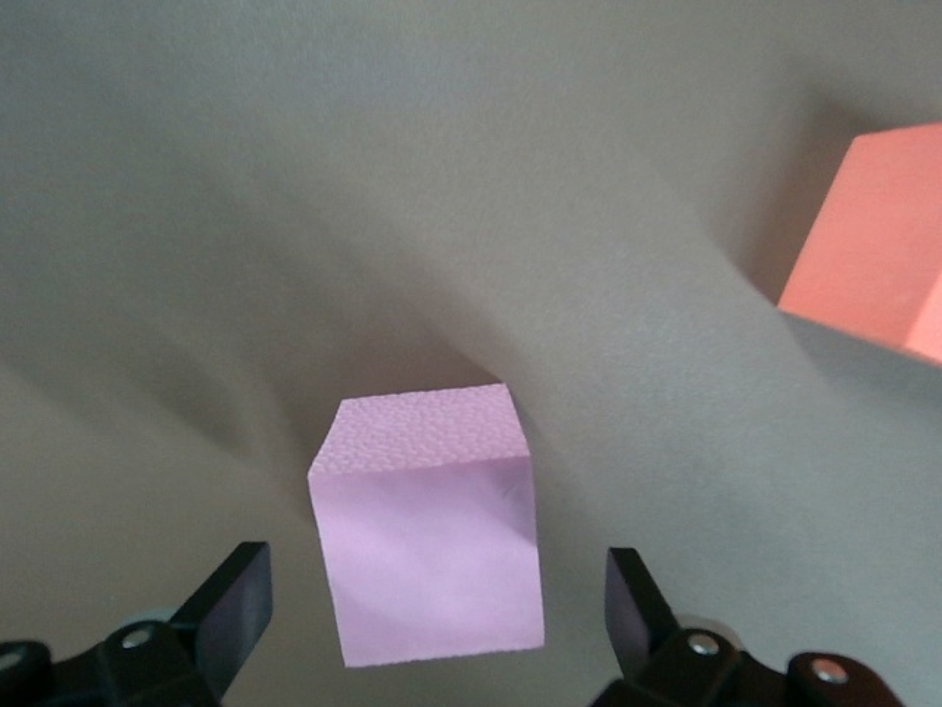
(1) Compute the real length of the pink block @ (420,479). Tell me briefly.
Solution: Roughly 8.2 centimetres.
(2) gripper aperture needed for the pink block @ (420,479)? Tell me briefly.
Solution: I'd estimate 5.7 centimetres.
